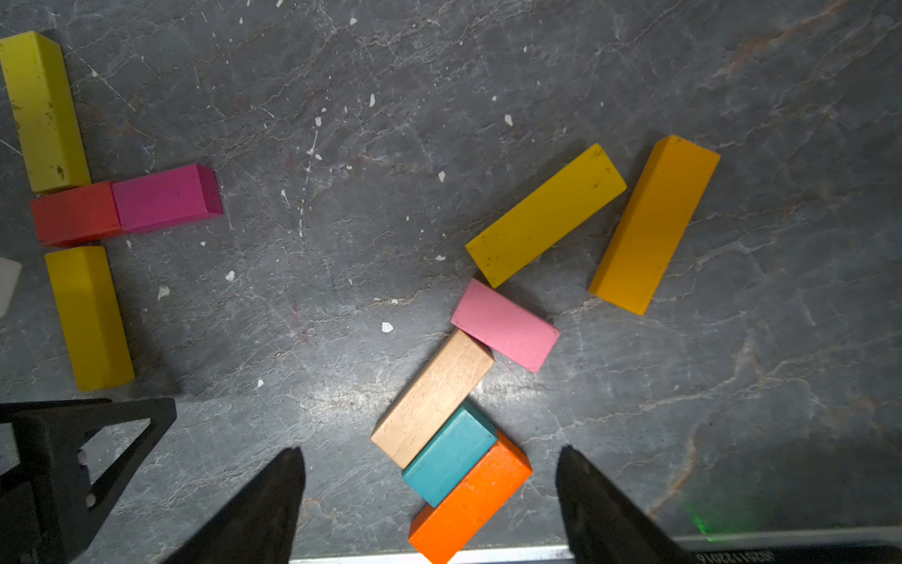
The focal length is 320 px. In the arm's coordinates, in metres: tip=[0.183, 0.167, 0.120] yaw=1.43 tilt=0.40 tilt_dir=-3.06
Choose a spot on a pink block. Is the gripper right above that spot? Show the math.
Pink block: at (490, 318)
Going straight down, the gripper lands at: (454, 357)
Error right in the image ≈ 0.022 m
Error up in the image ≈ 0.023 m
Image right, in the arm's axes = (cos(yaw), sin(yaw)) = (cos(1.43), sin(1.43)) = (0.140, 0.990)
Image up, in the arm's axes = (-sin(yaw), cos(yaw)) = (-0.990, 0.140)
Move = error right * image right + error up * image up = 0.022 * (0.140, 0.990) + 0.023 * (-0.990, 0.140) = (-0.020, 0.025) m
Target = tip + move = (0.183, 0.167) + (-0.020, 0.025) = (0.163, 0.192) m
Distance to move = sqrt((-0.020)^2 + 0.025^2) = 0.032 m
Lined up (within 0.02 m)? 0.032 >= 0.02, so no
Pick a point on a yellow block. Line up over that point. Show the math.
Yellow block: at (681, 165)
Going straight down, the gripper lands at: (454, 357)
Error right in the image ≈ 0.125 m
Error up in the image ≈ 0.106 m
Image right, in the arm's axes = (cos(yaw), sin(yaw)) = (cos(1.43), sin(1.43)) = (0.140, 0.990)
Image up, in the arm's axes = (-sin(yaw), cos(yaw)) = (-0.990, 0.140)
Move = error right * image right + error up * image up = 0.125 * (0.140, 0.990) + 0.106 * (-0.990, 0.140) = (-0.087, 0.139) m
Target = tip + move = (0.183, 0.167) + (-0.087, 0.139) = (0.096, 0.306) m
Distance to move = sqrt((-0.087)^2 + 0.139^2) = 0.164 m
Already lined up (within 0.02 m)? 0.164 >= 0.02, so no
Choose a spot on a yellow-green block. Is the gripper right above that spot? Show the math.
Yellow-green block: at (80, 269)
Going straight down, the gripper lands at: (454, 357)
Error right in the image ≈ -0.245 m
Error up in the image ≈ 0.049 m
Image right, in the arm's axes = (cos(yaw), sin(yaw)) = (cos(1.43), sin(1.43)) = (0.140, 0.990)
Image up, in the arm's axes = (-sin(yaw), cos(yaw)) = (-0.990, 0.140)
Move = error right * image right + error up * image up = -0.245 * (0.140, 0.990) + 0.049 * (-0.990, 0.140) = (-0.083, -0.236) m
Target = tip + move = (0.183, 0.167) + (-0.083, -0.236) = (0.100, -0.069) m
Distance to move = sqrt((-0.083)^2 + (-0.236)^2) = 0.250 m
Lined up (within 0.02 m)? 0.250 >= 0.02, so no
